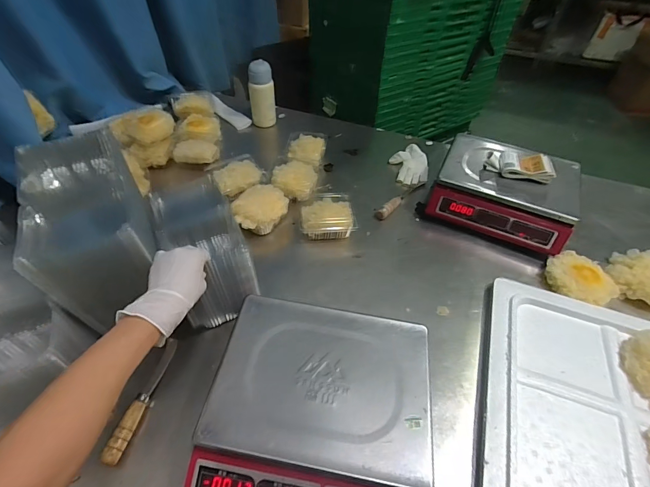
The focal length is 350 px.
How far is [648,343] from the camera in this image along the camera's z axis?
0.58 m

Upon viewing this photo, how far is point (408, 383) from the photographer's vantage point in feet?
1.60

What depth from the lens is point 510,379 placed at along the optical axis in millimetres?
573

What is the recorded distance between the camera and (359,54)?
1.07m

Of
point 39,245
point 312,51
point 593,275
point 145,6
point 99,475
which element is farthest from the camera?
point 312,51

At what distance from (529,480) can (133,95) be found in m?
1.33

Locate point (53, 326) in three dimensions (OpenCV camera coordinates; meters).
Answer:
(-0.354, 0.108, 0.445)

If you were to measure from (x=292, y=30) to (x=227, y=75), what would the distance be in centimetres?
41.8

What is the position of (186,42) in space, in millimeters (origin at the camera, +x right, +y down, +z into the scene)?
(-480, -697, 1178)

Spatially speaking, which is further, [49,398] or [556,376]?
[556,376]

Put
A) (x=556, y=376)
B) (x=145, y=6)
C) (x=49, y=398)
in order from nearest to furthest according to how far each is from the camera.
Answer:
(x=49, y=398) < (x=556, y=376) < (x=145, y=6)

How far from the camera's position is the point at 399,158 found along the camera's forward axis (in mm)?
967

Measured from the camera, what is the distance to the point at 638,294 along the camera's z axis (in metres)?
0.69

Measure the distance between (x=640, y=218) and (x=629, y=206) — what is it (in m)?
0.05

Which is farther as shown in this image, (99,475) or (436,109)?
(436,109)

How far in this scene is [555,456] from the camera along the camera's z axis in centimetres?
50.4

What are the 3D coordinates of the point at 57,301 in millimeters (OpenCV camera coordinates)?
(-364, 79, 464)

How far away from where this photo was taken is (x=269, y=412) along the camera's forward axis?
45.6 centimetres

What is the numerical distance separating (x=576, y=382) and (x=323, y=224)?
52.3 centimetres

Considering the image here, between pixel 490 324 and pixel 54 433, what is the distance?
0.63 meters

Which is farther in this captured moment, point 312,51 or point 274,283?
point 312,51

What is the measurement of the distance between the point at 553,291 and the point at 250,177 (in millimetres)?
713

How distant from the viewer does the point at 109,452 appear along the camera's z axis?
1.587ft
